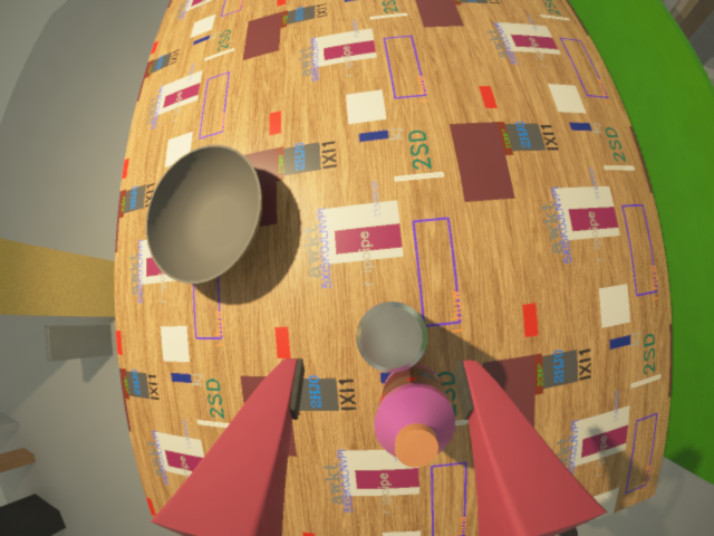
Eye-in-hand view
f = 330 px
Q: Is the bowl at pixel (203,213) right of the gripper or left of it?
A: left
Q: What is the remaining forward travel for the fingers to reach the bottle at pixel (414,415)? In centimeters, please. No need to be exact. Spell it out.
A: four centimetres
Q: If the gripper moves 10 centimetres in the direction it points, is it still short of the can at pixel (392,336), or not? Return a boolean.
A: false
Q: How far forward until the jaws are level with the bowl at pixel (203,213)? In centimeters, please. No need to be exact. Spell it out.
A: thirty centimetres
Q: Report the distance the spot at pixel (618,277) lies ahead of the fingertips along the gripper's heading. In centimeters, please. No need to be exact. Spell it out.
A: eighteen centimetres
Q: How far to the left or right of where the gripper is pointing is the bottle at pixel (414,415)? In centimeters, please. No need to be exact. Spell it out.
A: right: three centimetres
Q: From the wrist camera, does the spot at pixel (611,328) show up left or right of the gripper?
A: right
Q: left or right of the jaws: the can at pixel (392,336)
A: right
